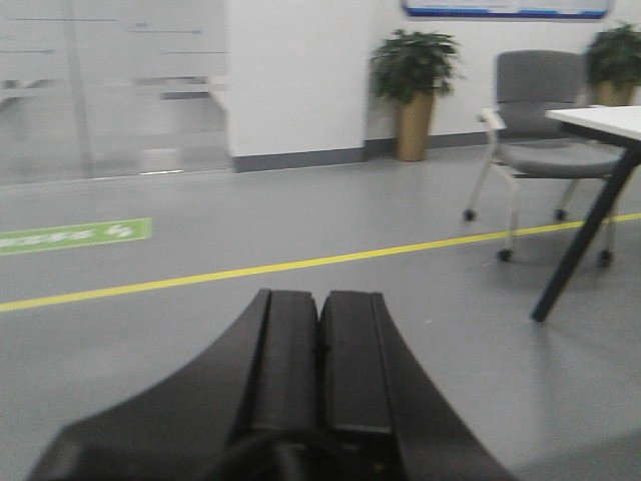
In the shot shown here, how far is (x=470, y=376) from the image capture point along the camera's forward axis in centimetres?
153.5

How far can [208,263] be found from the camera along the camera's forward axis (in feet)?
7.464

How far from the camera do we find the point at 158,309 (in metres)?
1.885

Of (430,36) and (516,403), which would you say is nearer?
(516,403)

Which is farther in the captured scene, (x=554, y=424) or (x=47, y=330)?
(x=47, y=330)

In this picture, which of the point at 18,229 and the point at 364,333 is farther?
the point at 18,229

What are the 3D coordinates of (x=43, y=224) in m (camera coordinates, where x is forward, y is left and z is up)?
(2.674, 1.421, -0.038)

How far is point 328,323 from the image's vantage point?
0.349ft

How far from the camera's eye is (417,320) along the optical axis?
182.3cm

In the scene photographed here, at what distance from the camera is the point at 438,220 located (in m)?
2.736

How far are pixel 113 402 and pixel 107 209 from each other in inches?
75.55

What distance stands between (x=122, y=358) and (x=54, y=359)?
0.717 feet

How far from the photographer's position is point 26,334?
174.6 centimetres

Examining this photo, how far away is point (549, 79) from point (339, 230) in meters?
1.367

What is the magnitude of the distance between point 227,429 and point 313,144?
364.5cm

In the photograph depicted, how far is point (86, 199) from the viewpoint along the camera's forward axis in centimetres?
306.6

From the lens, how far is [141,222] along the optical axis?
2.707 m

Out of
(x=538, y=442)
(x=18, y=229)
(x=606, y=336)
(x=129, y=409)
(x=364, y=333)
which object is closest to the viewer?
(x=129, y=409)

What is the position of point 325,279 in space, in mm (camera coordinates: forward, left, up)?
(2177, -69, -269)

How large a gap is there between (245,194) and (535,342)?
6.504 feet

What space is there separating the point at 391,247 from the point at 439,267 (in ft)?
0.971

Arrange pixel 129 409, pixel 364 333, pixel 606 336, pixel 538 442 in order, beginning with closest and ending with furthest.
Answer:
pixel 129 409 → pixel 364 333 → pixel 538 442 → pixel 606 336

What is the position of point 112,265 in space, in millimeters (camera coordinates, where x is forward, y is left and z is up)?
(2235, 882, -212)
